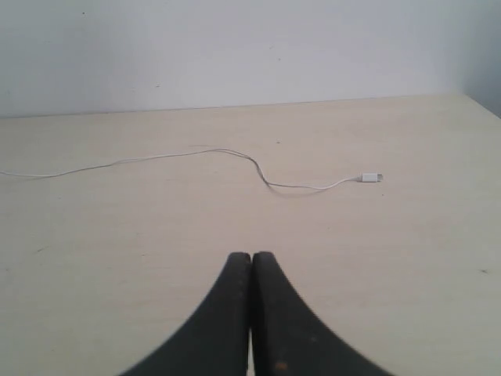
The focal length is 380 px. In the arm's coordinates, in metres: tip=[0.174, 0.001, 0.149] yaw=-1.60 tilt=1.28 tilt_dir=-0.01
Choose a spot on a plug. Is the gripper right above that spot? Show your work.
Plug: pixel (369, 177)
Where the gripper would land: below the image
Error right in the image ≈ 0.147 m
Error up in the image ≈ 0.311 m
Image right, in the arm's axes = (cos(yaw), sin(yaw)) = (cos(-1.60), sin(-1.60)) = (-0.029, -1.000)
Image up, in the arm's axes = (-sin(yaw), cos(yaw)) = (1.000, -0.029)
Move = error right × image right + error up × image up = 0.147 × (-0.029, -1.000) + 0.311 × (1.000, -0.029) = (0.307, -0.156) m
New position = tip + move = (0.174, 0.001) + (0.307, -0.156) = (0.481, -0.155) m
Length of the move = √(0.307² + (-0.156)²) = 0.344 m
Lined up (within 0.02 m)? 0.344 ≥ 0.02, so no
